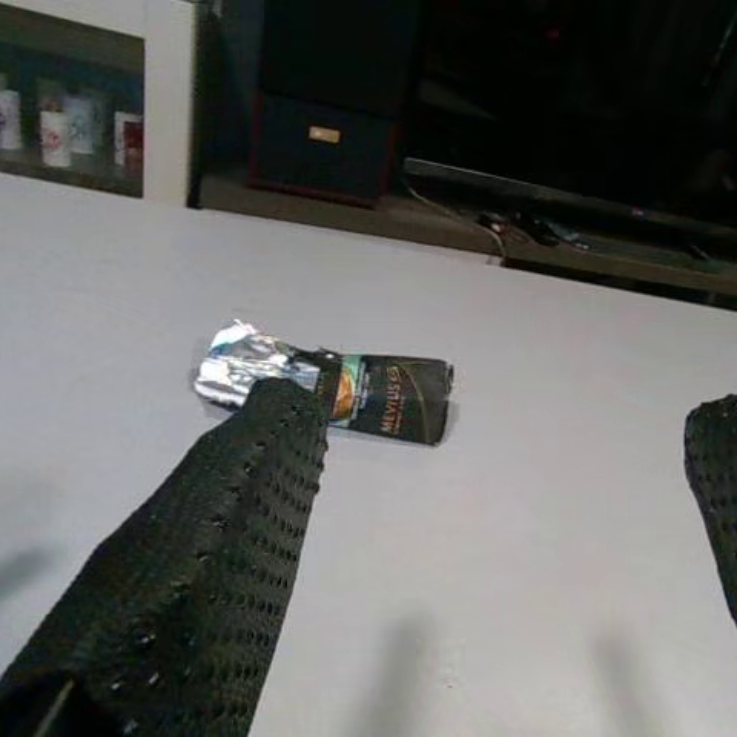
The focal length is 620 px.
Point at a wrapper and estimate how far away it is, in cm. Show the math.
Location: (378, 395)
Edges: (205, 358), (448, 405)
Size in pixels = sqrt((448 - 205)**2 + (405 - 358)**2) = 248 px
Physical size ~ 12.7 cm
Depth = focal length * physical size / size in pixels = 620 * 12.7 / 248 = 31.8 cm
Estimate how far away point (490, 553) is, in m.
0.26
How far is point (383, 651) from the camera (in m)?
0.21
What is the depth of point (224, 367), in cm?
31.6
